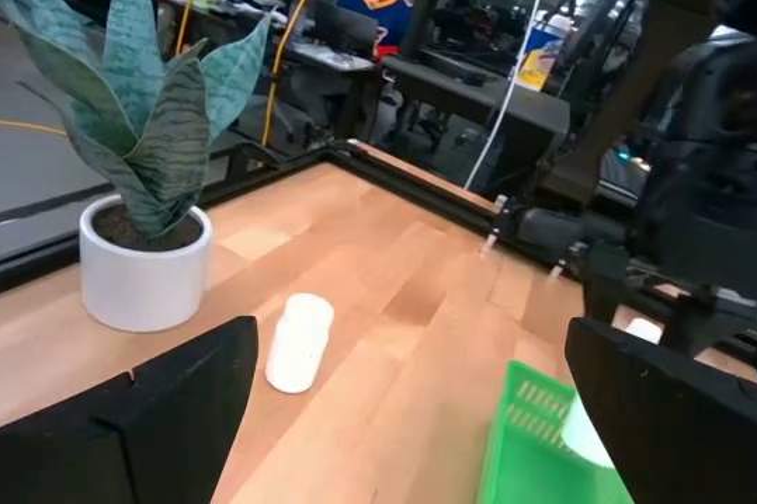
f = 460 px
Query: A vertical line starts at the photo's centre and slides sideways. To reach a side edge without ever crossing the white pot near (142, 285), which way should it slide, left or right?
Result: right
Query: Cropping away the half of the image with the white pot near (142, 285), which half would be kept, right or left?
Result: right
